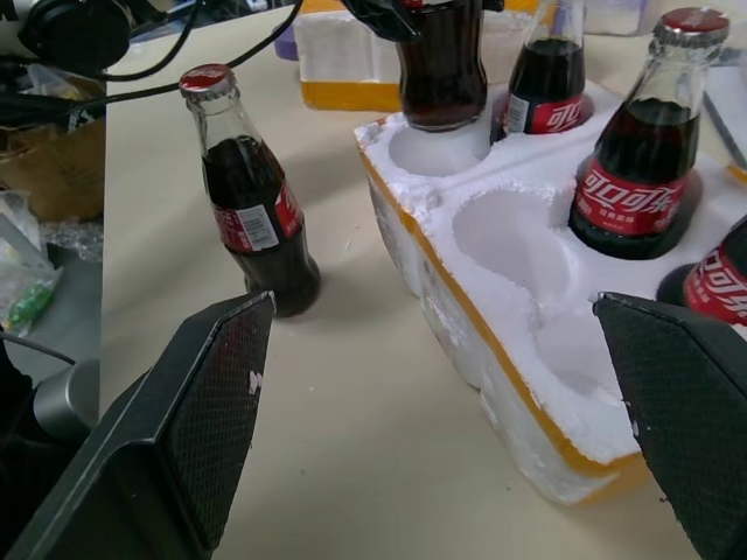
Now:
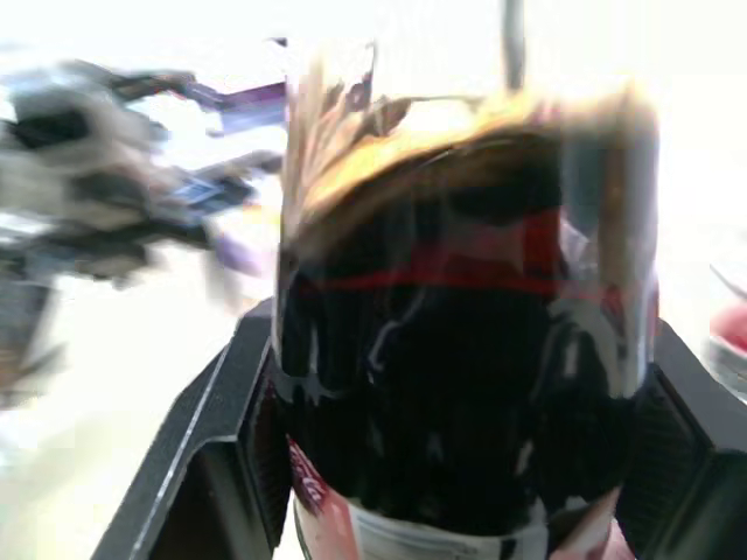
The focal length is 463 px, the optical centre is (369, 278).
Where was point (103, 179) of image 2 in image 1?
out of view
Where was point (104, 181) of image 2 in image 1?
out of view
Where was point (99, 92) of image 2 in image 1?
out of view
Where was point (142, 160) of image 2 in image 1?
out of view
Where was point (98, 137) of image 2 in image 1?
out of view
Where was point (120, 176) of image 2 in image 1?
out of view
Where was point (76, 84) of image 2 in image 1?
out of view
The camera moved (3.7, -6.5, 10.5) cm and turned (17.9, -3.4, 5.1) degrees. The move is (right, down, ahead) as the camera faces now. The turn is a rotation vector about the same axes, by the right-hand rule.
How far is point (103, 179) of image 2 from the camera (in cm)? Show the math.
In image 1: out of view, so can't triangulate
Depth ≈ 20.6 cm
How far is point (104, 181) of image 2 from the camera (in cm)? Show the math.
In image 1: out of view, so can't triangulate
Depth ≈ 20.7 cm
